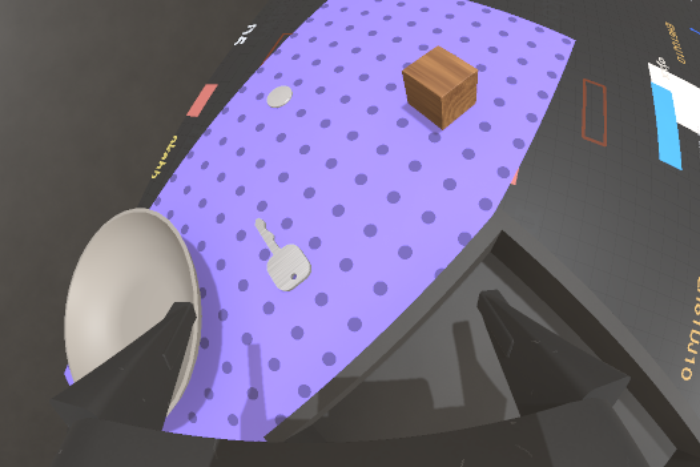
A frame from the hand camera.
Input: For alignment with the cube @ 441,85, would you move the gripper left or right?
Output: Right
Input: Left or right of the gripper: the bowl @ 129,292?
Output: Left
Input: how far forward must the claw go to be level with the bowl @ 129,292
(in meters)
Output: Roughly 0.11 m
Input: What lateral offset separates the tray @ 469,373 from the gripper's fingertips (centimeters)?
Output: Right by 7 cm
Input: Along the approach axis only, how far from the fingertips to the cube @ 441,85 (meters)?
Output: Roughly 0.10 m
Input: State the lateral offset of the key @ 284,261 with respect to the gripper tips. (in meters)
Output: Left by 0.03 m
